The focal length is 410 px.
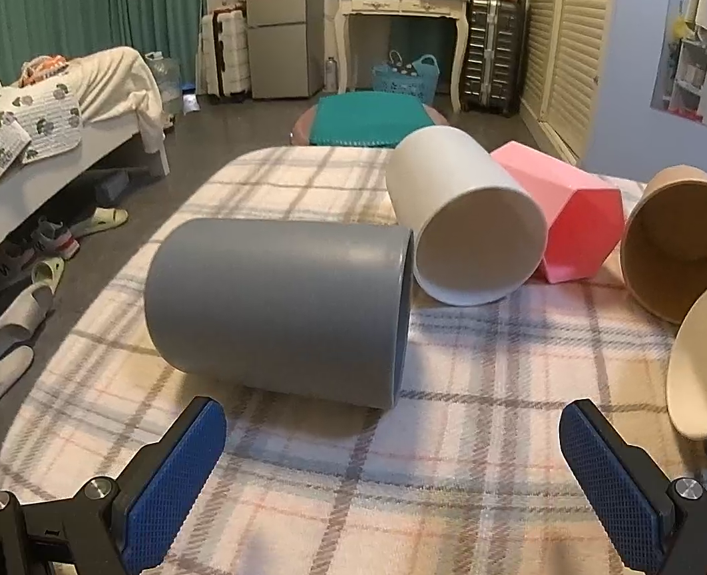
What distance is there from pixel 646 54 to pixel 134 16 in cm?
355.1

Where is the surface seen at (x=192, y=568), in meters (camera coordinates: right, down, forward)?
(-0.060, 0.098, 0.112)

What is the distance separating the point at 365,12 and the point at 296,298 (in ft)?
7.826

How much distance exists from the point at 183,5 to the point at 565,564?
11.632 ft

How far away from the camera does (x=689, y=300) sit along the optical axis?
7.55 inches

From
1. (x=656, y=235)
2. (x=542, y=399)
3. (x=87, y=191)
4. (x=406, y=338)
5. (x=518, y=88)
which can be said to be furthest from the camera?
(x=518, y=88)

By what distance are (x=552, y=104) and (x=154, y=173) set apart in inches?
70.90

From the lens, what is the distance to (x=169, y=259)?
0.475 feet

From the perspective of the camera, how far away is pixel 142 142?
1.446 m

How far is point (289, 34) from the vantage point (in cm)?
214.4

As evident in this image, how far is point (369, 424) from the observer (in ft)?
0.524

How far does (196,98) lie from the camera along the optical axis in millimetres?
2617

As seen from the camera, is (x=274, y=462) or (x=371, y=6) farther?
(x=371, y=6)

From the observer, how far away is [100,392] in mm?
171

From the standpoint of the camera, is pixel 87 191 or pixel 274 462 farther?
pixel 87 191

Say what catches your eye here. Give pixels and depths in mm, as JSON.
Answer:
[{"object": "white cup", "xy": [467, 223], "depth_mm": 187}, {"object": "pink hexagonal cup", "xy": [573, 223], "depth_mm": 197}, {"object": "brown paper cup", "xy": [693, 243], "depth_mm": 214}, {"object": "grey cup", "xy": [280, 310], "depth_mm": 132}, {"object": "teal-cushioned stool", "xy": [367, 120], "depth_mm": 596}, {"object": "plaid-covered table", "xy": [380, 503], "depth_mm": 133}]

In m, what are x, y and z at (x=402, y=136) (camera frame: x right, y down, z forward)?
(0.065, -0.209, 0.538)

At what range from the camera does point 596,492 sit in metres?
0.075
